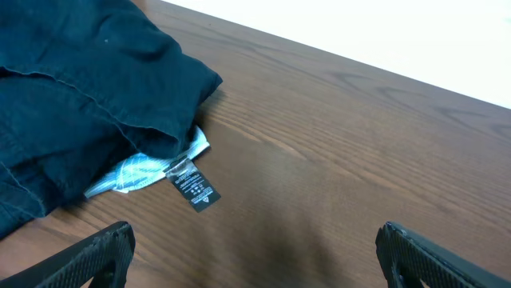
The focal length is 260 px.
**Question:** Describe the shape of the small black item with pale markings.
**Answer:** It is a flat rectangle.

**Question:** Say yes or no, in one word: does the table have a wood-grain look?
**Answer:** Yes

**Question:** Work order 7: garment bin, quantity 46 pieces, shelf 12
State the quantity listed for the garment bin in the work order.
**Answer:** 46 pieces

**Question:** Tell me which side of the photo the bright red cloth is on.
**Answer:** The cloth is on the left side, but it is dark blue, not bright red.

**Question:** How far in the gripper's pointing direction does the tag near [194, 188] lie beyond the fingertips? A rough figure will do. Use a full sentence.
**Answer:** Moving straight along its axis, the tool tip reaches the level of the tag near [194, 188] after 0.15 meters.

